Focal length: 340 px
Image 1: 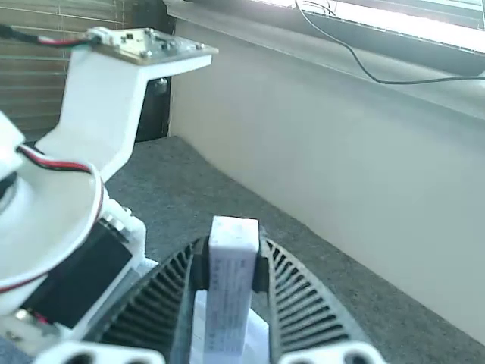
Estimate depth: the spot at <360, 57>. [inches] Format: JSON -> {"answer_in": 16.1}
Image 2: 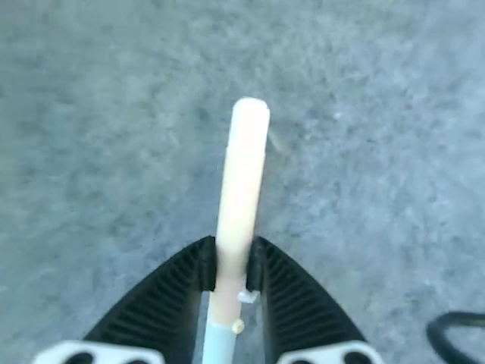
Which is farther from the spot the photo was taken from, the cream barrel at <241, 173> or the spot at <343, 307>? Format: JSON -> {"answer": "spot at <343, 307>"}
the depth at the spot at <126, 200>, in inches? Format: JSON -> {"answer_in": 5.8}
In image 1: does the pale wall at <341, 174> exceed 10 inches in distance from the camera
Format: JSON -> {"answer": true}
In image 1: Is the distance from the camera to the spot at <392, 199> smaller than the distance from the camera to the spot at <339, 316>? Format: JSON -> {"answer": false}
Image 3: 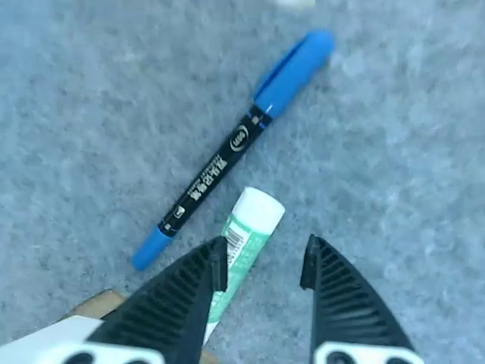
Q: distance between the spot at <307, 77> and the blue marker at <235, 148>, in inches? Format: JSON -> {"answer_in": 1.8}
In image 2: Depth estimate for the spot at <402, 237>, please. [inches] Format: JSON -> {"answer_in": 5.0}
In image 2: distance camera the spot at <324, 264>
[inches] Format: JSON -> {"answer_in": 5.4}
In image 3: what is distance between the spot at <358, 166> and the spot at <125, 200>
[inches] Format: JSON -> {"answer_in": 4.8}
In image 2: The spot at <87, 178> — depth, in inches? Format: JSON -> {"answer_in": 5.8}
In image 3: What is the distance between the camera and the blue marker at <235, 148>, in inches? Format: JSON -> {"answer_in": 6.2}
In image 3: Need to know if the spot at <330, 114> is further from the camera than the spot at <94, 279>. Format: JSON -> {"answer": false}
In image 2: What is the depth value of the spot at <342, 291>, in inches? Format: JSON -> {"answer_in": 5.4}
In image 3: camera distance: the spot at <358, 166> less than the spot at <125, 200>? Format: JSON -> {"answer": true}
